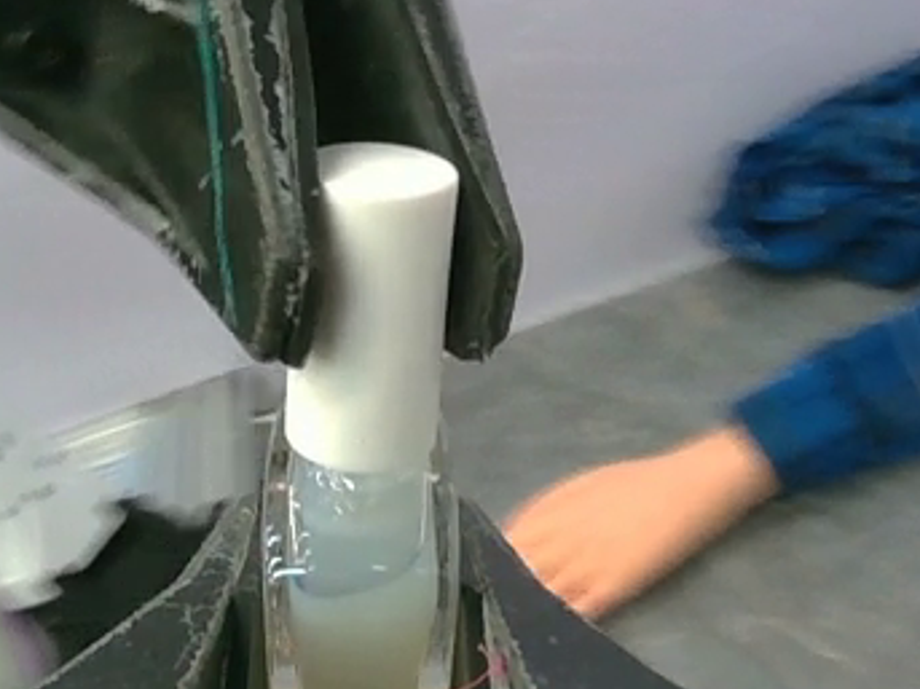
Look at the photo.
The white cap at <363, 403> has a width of 0.012 m.
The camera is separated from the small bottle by 0.108 m.
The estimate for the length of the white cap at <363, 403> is 0.033 m.
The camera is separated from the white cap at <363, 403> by 0.105 m.
